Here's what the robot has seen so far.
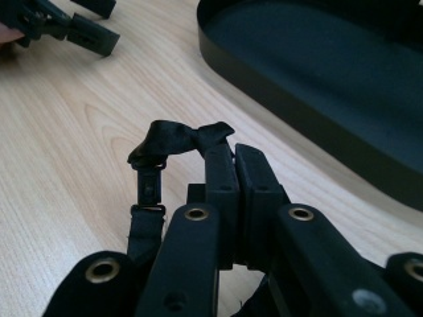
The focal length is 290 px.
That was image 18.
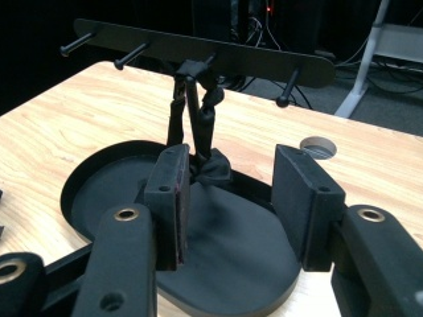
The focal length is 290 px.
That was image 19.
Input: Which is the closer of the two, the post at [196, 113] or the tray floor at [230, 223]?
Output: post
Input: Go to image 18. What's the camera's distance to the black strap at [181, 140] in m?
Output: 0.118
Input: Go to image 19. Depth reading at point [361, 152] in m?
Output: 0.390
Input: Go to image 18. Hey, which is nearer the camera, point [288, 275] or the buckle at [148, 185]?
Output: point [288, 275]
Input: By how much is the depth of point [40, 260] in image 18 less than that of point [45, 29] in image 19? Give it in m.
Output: 0.918
